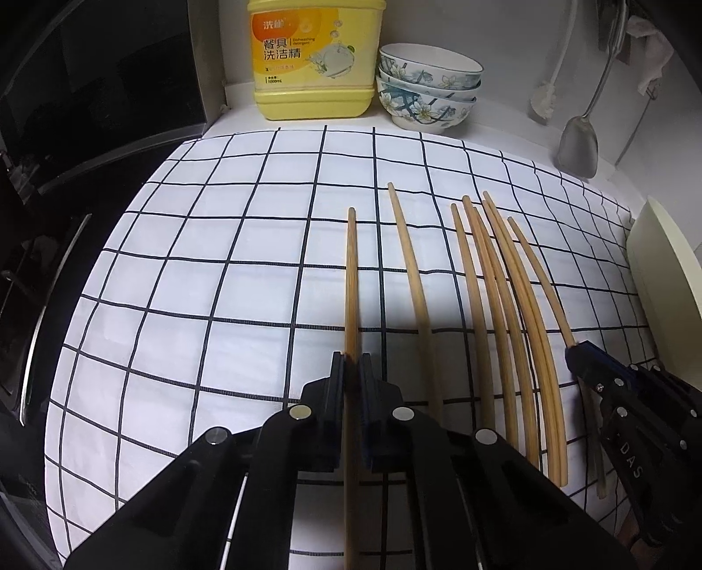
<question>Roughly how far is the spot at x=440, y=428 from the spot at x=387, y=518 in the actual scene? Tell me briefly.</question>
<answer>Around 6.6 cm.</answer>
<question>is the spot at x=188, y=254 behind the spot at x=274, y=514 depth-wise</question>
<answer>yes</answer>
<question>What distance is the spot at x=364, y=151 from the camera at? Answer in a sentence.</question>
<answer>It's about 21.7 cm away.</answer>
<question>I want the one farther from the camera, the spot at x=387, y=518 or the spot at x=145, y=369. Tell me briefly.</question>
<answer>The spot at x=145, y=369, I'd say.</answer>
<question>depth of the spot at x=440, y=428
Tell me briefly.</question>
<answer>About 6.9 cm.</answer>
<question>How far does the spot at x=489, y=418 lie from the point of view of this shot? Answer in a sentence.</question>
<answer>It's about 11.6 cm away.</answer>
